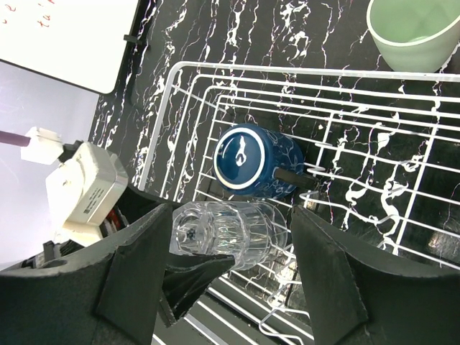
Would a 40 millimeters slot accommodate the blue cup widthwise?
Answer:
Nope
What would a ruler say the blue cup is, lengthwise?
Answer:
Approx. 111 millimeters
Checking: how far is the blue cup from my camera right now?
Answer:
Approx. 304 millimeters
